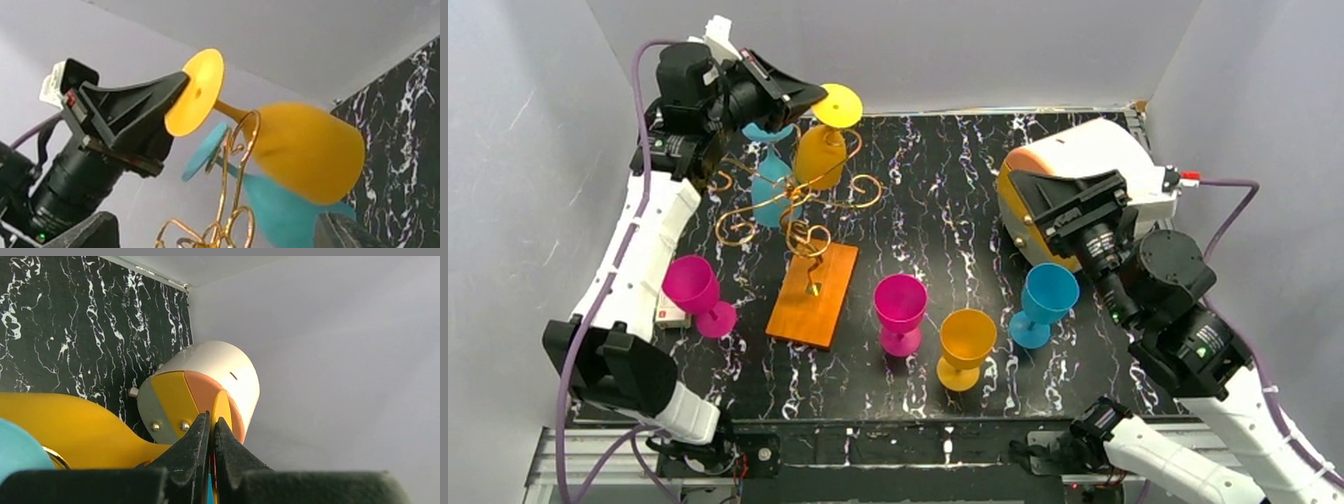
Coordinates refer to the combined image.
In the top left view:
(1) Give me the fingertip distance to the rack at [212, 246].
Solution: 29.1 centimetres
